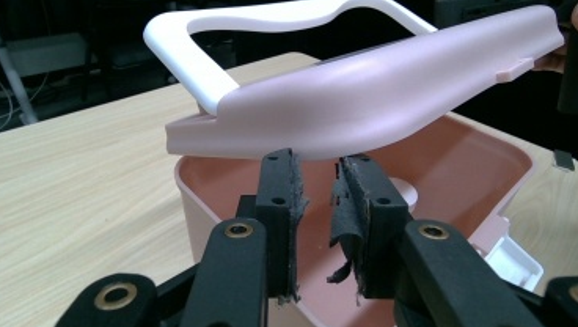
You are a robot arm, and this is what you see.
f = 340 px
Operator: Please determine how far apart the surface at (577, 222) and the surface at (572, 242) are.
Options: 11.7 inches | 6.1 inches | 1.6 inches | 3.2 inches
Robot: 1.6 inches
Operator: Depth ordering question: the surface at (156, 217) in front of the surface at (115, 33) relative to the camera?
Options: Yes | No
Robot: Yes
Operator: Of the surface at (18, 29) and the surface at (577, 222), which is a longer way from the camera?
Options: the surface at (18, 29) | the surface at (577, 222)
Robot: the surface at (18, 29)
